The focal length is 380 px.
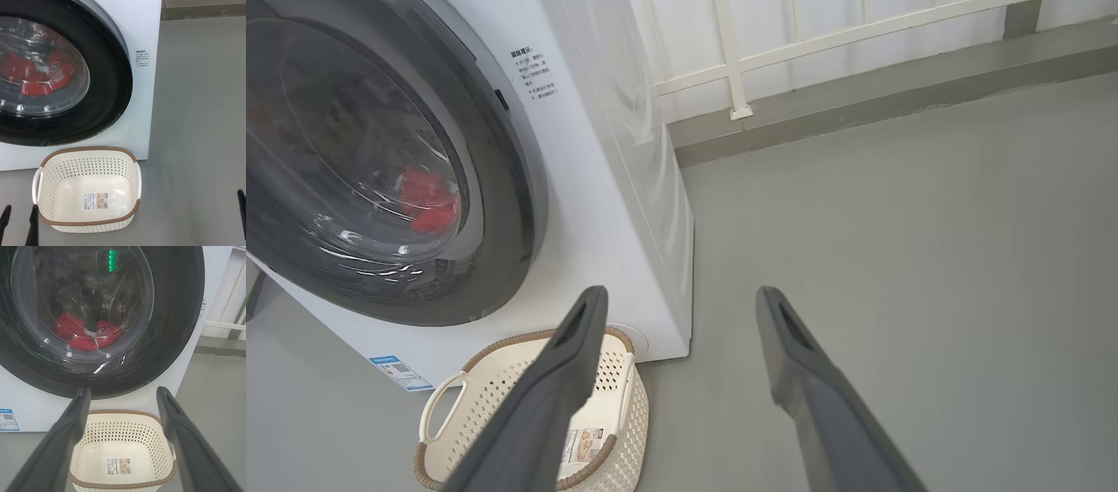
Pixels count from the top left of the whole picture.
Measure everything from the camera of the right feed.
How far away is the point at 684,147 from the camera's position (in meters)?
1.26

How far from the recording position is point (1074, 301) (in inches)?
21.41

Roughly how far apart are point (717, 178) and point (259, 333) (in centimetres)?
170.9

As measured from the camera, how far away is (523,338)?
59.1cm

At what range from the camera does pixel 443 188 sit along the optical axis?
57.2 centimetres

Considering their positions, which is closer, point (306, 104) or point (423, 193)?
point (306, 104)

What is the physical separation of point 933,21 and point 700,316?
1145mm

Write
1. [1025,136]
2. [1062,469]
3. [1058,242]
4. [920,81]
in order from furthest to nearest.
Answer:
[920,81] → [1025,136] → [1058,242] → [1062,469]

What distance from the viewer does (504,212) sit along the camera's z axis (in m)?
0.40

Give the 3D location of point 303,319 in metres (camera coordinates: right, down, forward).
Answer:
(-1.303, 0.249, 1.188)

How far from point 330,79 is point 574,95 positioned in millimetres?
317

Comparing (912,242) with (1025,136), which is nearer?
(912,242)

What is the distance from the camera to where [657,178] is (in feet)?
2.12

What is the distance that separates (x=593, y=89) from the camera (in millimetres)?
416

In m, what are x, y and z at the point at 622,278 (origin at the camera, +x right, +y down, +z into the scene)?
(-0.083, 0.045, 0.517)

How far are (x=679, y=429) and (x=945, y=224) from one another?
640 mm

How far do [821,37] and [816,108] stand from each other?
226mm

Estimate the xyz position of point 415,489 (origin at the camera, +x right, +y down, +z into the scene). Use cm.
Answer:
(-44.6, 40.6, 57.2)

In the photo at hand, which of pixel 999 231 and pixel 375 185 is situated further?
pixel 999 231

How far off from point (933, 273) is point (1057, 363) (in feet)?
0.70

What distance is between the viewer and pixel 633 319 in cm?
56.6

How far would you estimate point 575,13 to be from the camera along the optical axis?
0.41 m

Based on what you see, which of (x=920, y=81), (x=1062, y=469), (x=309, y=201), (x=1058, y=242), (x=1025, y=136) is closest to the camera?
(x=1062, y=469)
